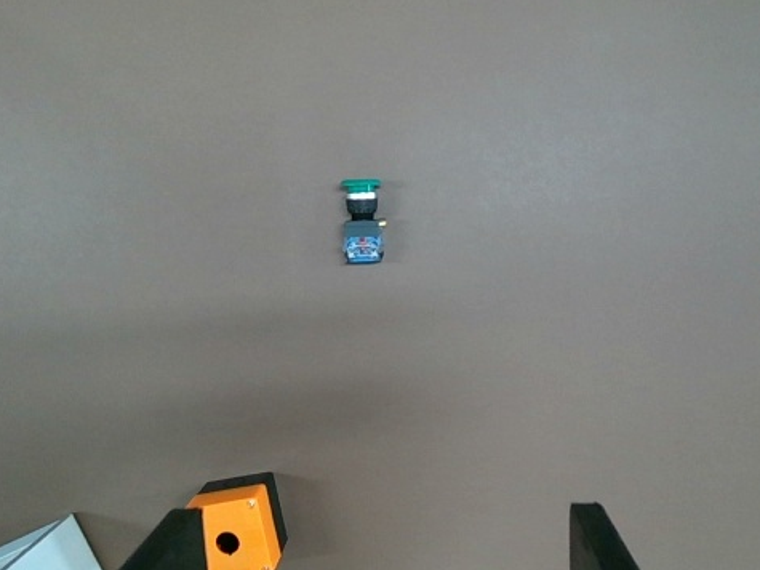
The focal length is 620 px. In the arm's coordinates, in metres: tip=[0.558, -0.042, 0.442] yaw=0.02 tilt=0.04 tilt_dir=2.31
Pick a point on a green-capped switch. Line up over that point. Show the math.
Green-capped switch: pixel (362, 221)
Going straight down, the gripper lands at: (426, 311)
Error right in the image ~ -0.059 m
Error up in the image ~ 0.088 m
Image right, in the arm's axes = (cos(yaw), sin(yaw)) = (cos(0.02), sin(0.02)) = (1.000, 0.020)
Image up, in the arm's axes = (-sin(yaw), cos(yaw)) = (-0.020, 1.000)
Move = error right * image right + error up * image up = -0.059 * (1.000, 0.020) + 0.088 * (-0.020, 1.000) = (-0.061, 0.087) m
Goal = tip + move = (0.558, -0.042) + (-0.061, 0.087) = (0.497, 0.045) m
Distance to move = sqrt((-0.061)**2 + 0.087**2) = 0.106 m
Lined up before the move (within 0.02 m)? 0.106 >= 0.02, so no
